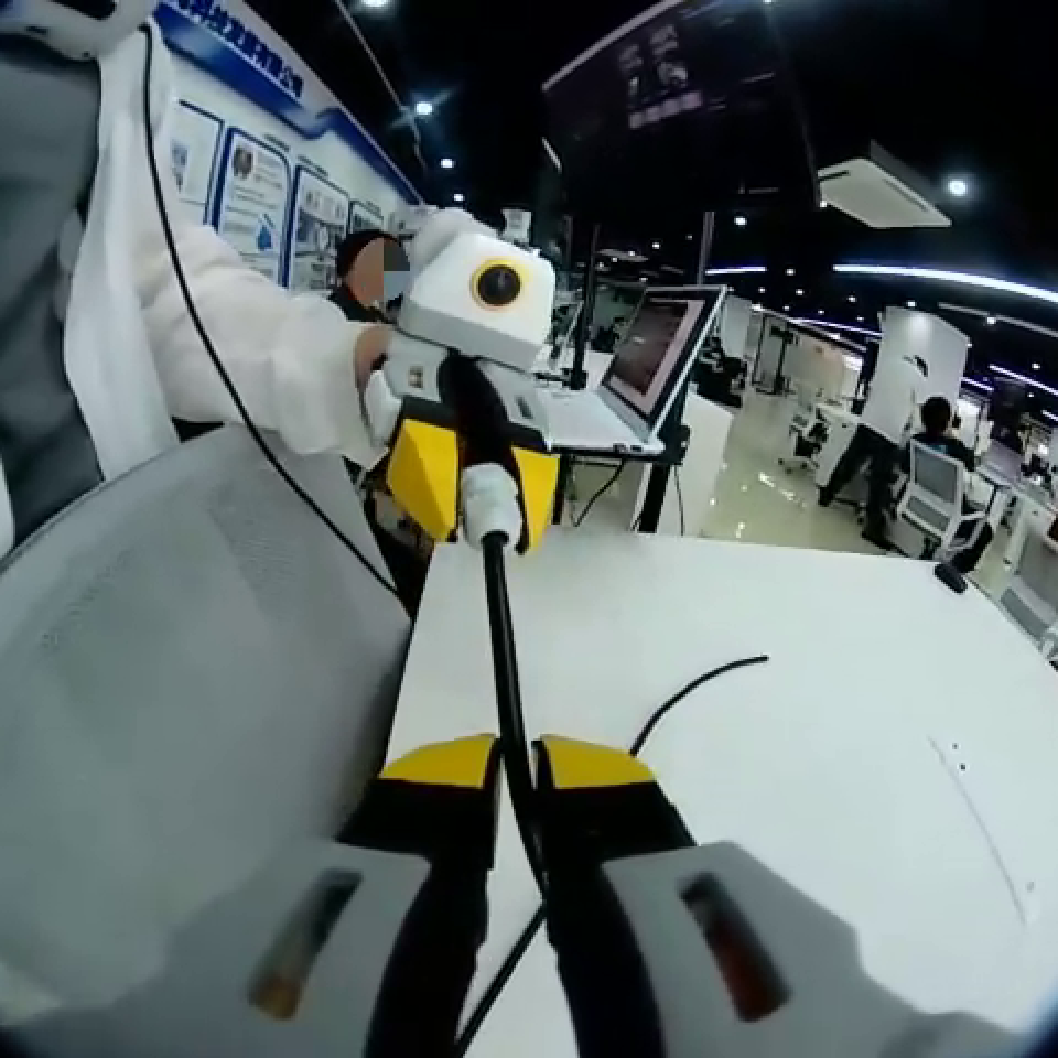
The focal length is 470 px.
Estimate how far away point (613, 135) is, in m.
0.550
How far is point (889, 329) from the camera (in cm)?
351.9
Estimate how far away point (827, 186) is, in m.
1.935
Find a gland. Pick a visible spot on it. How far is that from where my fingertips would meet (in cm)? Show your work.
Where the fingertips would meet: pixel (537, 742), depth ≈ 12.5 cm
Gland: pixel (490, 510), depth ≈ 15.3 cm
Ahead = object depth - fingertip depth = 15.3 - 12.5 = 2.8 cm
Right of the fingertips ≈ -1.5 cm
Down from the fingertips ≈ -6.8 cm
Distance = sqrt(ahead^2 + right^2 + down^2) = sqrt(2.8^2 + (-1.5)^2 + (-6.8)^2) = 7.5 cm
